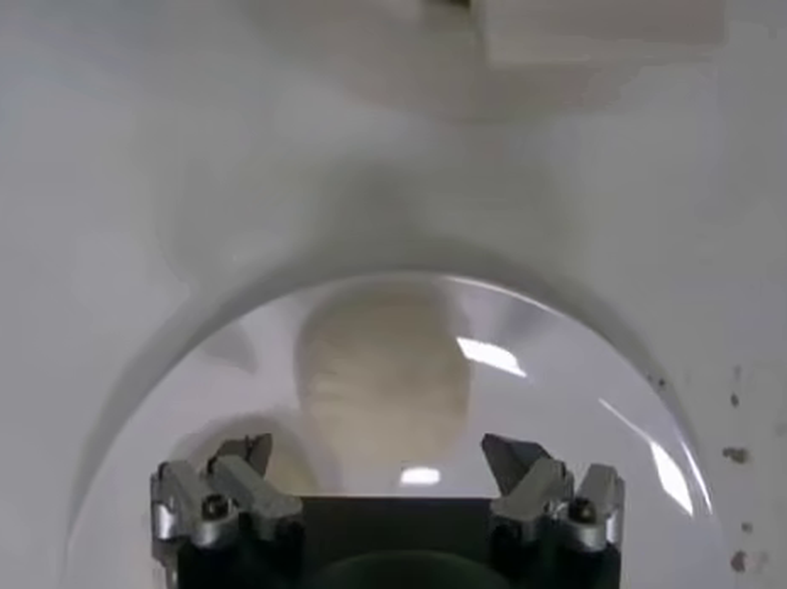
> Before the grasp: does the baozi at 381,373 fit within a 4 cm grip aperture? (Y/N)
N
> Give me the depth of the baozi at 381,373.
0.271 m
